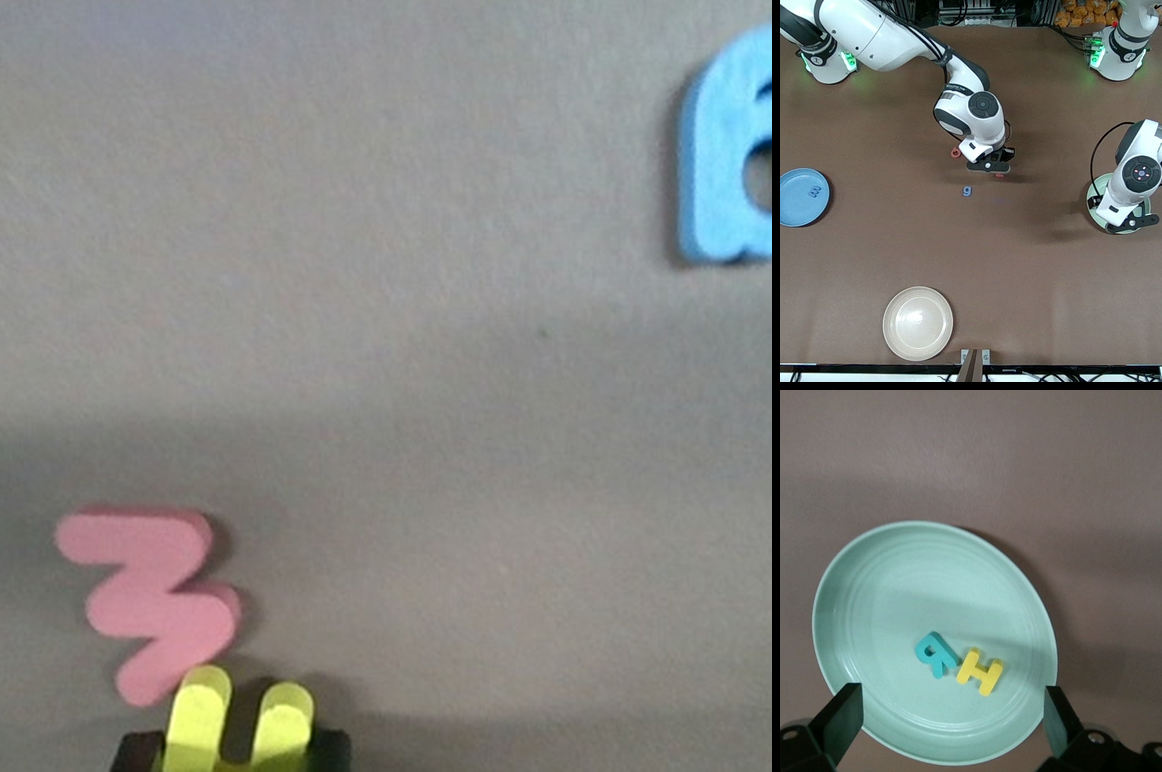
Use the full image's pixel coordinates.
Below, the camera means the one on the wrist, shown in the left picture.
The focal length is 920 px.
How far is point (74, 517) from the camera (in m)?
0.158
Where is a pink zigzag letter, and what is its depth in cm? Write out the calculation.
Location: (152, 604)
Edge pixels: (123, 510), (189, 670)
Apparent span = sqrt((189 - 123)**2 + (670 - 510)**2) = 173 px
Physical span ~ 3.0 cm
Distance = focal length * physical span / apparent span = 920 * 3.0 / 173 = 16.0 cm
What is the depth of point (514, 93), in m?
0.144
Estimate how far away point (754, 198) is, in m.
0.142
